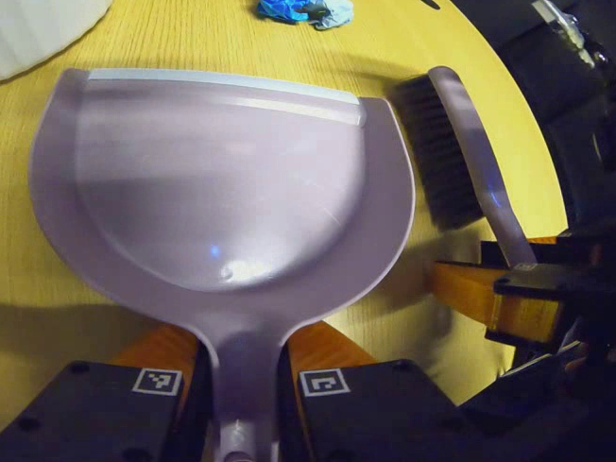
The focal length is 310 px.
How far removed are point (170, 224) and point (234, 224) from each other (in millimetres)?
23

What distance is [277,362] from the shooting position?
0.318 ft

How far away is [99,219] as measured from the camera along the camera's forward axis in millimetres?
87

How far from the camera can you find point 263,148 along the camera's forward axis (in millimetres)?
110

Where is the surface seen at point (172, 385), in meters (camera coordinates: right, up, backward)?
(-0.033, -0.049, -0.065)

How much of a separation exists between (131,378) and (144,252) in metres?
0.05

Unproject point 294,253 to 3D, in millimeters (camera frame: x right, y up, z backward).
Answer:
(-5, -10, -115)

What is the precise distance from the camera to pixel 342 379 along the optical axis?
7.7 cm

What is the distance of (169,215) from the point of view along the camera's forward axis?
3.88 inches

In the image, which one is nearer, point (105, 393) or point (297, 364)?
point (105, 393)

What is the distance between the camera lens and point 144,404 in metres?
0.06

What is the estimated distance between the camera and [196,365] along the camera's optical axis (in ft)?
0.27

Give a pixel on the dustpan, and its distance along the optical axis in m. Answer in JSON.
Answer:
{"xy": [217, 183], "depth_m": 0.105}

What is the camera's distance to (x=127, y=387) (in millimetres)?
60

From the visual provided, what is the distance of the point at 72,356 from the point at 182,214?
82 mm

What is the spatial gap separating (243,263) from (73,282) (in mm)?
67

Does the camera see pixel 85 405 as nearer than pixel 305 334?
Yes
